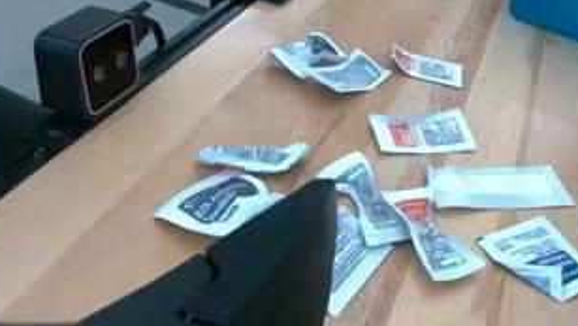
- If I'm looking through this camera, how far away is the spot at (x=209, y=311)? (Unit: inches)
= 2.6
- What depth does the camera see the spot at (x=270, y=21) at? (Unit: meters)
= 0.466
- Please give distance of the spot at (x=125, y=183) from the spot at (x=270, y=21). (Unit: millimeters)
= 195
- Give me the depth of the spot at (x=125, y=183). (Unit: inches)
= 12.7
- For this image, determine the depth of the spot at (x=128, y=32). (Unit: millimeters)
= 350
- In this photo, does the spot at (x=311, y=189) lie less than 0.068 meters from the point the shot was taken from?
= no
